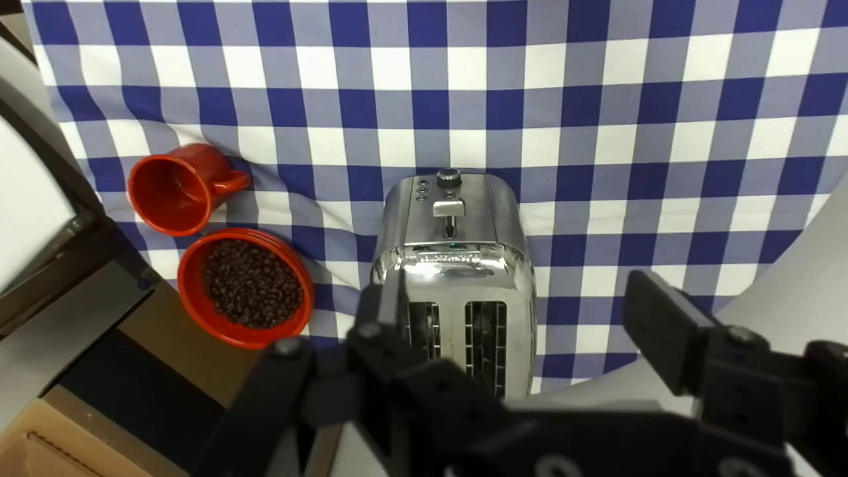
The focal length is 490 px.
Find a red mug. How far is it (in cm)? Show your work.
Pixel: (169, 199)
Edge pixels: (143, 219), (218, 150)
Apparent size = sqrt((218 - 143)**2 + (219 - 150)**2) = 102 px
Actual size ~ 10.9 cm
Depth = focal length * actual size / apparent size = 490 * 10.9 / 102 = 52.4 cm
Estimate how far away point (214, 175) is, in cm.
53.5
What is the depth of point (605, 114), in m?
0.52
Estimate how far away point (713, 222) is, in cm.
56.5
